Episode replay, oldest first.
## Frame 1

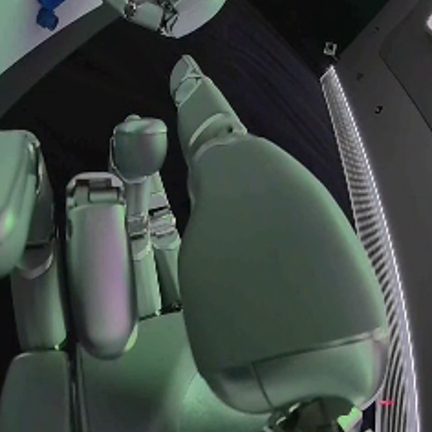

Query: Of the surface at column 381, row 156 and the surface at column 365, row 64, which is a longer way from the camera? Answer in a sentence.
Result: The surface at column 365, row 64 is farther.
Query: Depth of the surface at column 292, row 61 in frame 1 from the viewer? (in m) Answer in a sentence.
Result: The surface at column 292, row 61 in frame 1 sits about 2.4 m away.
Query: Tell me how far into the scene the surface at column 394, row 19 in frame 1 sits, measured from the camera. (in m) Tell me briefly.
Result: 2.2 m or so.
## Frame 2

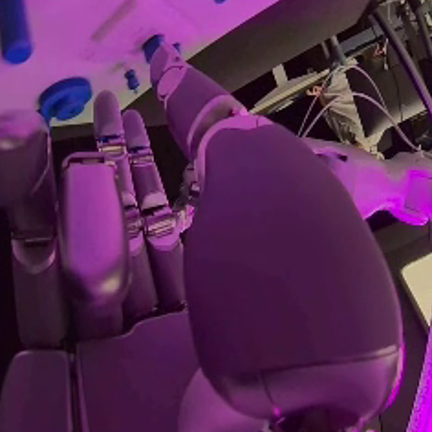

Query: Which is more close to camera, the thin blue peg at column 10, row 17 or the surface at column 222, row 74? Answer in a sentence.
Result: That would be the thin blue peg at column 10, row 17.
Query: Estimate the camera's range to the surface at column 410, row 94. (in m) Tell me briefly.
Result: 1.2 m, roughly.
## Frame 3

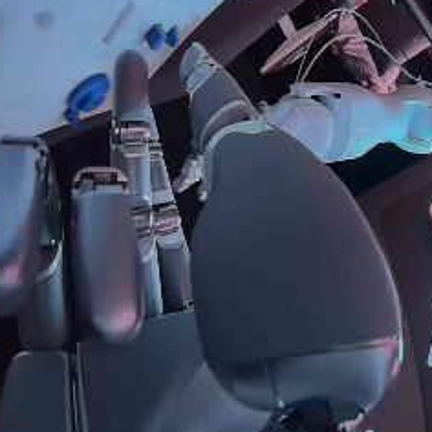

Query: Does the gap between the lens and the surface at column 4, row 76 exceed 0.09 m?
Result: Yes.
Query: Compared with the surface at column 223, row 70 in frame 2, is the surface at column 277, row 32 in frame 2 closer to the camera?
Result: Yes.
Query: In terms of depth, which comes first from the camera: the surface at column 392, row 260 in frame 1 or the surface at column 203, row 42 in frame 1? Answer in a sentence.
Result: The surface at column 203, row 42 in frame 1 is closer to the camera.
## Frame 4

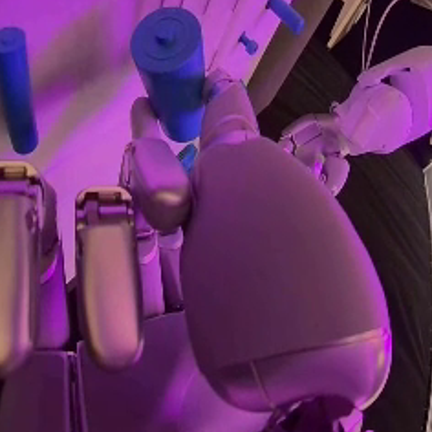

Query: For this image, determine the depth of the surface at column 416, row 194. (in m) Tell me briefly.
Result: About 2.1 m.
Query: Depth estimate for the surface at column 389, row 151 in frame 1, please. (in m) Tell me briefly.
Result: Maybe 1.9 m.
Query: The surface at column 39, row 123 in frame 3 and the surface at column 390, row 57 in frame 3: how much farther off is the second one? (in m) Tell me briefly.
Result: Something like 0.9 m.
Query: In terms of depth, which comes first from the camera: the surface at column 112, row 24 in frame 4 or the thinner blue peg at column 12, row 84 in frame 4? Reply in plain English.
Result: The thinner blue peg at column 12, row 84 in frame 4, I think.
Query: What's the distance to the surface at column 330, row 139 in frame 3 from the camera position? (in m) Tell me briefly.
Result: Estimated at 0.4 m.
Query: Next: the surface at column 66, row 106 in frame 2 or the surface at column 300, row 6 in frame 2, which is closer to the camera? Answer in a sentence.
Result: The closer one is the surface at column 66, row 106 in frame 2.
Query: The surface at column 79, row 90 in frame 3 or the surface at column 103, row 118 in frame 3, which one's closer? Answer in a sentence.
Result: Pretty sure it's the surface at column 79, row 90 in frame 3.
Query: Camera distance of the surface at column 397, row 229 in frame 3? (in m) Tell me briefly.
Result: Roughly 2.4 m.
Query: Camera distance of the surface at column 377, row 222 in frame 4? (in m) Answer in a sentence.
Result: I'd say 1.5 m.
